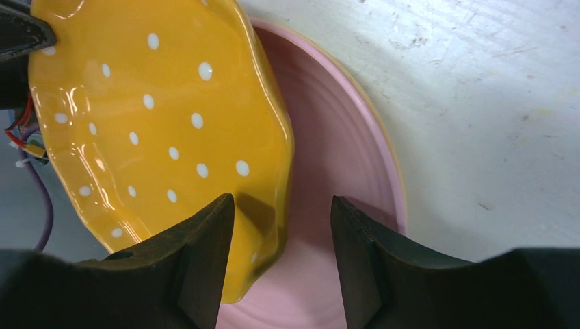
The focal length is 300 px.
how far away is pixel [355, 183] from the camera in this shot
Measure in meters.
Around 0.150 m

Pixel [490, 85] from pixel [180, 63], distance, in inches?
Around 5.6 in

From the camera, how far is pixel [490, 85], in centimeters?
Around 12.5 cm

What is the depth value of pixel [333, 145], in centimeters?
Around 15.2 cm

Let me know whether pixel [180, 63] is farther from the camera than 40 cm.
Nope

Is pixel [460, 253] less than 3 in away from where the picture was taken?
Nope

